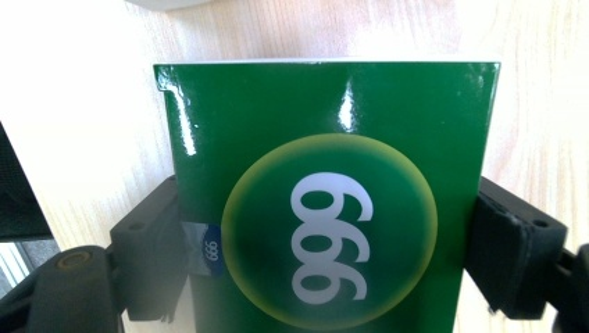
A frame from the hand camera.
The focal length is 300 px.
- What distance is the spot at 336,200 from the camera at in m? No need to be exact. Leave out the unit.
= 0.07
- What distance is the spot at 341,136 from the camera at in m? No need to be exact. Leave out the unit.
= 0.07
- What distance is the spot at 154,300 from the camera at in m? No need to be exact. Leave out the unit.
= 0.07
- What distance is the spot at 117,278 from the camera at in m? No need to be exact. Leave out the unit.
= 0.07
